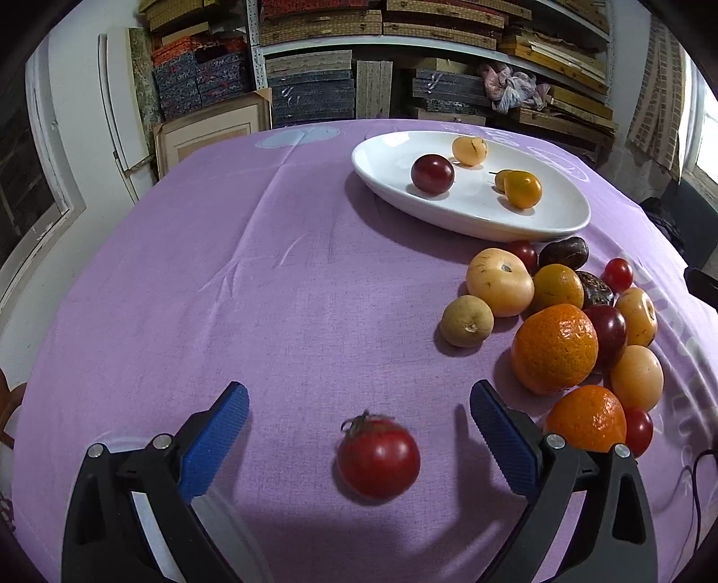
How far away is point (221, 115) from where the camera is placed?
3.019ft

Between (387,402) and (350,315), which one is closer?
(387,402)

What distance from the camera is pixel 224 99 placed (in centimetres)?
96.3

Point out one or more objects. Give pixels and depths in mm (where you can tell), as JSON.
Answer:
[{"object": "dark red plum", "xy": [433, 174], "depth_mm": 217}, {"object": "purple tablecloth", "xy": [224, 268], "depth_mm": 202}, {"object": "stem", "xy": [362, 422]}, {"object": "white oval plate", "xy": [381, 156], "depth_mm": 286}]

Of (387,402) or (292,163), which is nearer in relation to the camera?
(387,402)

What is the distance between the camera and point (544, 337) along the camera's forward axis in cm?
10.4

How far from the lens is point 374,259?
199mm

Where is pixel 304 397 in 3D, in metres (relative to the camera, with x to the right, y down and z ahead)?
(-0.028, 0.046, 0.133)

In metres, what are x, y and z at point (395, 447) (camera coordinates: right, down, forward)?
(0.013, 0.052, 0.091)

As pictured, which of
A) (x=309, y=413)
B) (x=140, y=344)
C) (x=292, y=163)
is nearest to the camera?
(x=309, y=413)

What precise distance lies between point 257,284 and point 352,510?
15.5cm

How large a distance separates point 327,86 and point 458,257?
1.25 meters

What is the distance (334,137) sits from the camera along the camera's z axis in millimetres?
433

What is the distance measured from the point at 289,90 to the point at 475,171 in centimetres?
115.7

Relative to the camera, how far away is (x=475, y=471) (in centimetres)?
10.3

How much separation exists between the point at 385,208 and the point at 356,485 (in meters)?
0.23

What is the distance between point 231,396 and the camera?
97mm

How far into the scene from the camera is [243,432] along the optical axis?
120 mm
